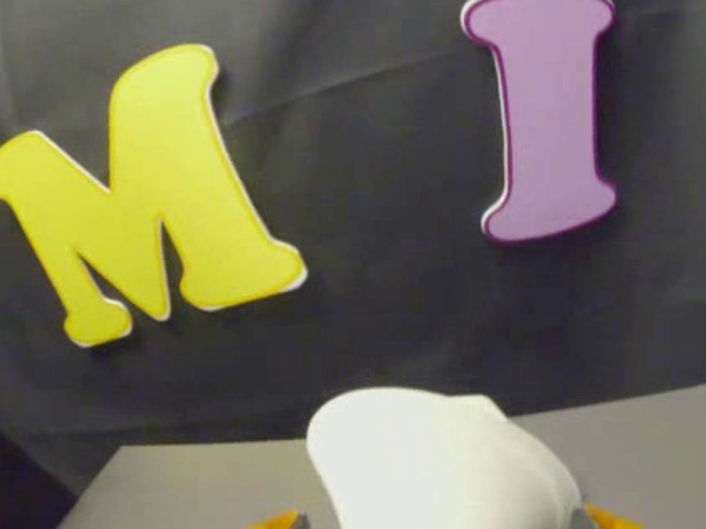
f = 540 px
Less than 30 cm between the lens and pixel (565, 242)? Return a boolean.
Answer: false
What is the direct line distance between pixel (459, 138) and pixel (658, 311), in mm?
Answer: 358
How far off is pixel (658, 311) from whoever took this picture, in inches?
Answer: 24.1
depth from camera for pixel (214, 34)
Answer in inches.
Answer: 20.7
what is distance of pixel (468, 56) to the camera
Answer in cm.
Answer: 51.9
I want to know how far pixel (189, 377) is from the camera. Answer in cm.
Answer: 72.5
